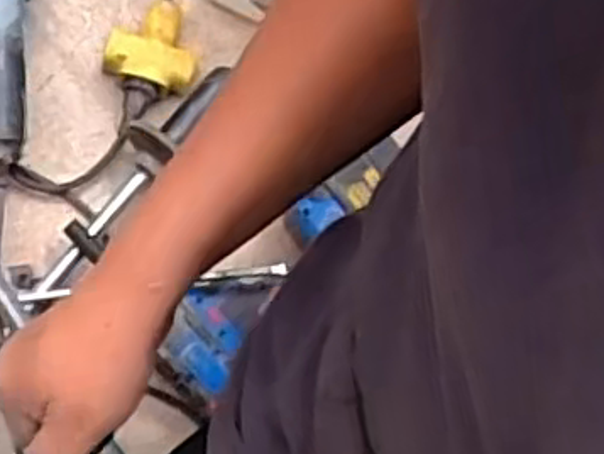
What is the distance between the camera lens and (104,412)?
1.581 feet

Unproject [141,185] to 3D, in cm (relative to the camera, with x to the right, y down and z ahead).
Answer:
(-14.3, -3.7, 89.9)

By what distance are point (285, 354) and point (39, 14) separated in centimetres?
55.5

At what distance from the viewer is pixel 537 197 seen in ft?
0.945

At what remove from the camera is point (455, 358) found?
351 mm

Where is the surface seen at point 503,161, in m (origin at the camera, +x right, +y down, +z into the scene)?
(0.052, -0.017, 0.292)

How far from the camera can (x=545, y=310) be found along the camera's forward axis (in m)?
0.302

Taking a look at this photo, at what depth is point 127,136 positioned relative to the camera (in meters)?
0.898

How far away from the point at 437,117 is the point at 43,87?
69.9 centimetres

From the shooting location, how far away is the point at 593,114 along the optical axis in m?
0.265

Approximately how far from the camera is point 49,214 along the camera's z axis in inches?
35.38

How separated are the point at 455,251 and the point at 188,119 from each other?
602 mm

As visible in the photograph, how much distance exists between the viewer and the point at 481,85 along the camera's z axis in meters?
0.291

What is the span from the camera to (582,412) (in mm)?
309

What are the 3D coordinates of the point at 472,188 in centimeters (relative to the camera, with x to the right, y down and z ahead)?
(4.7, -1.1, 30.6)
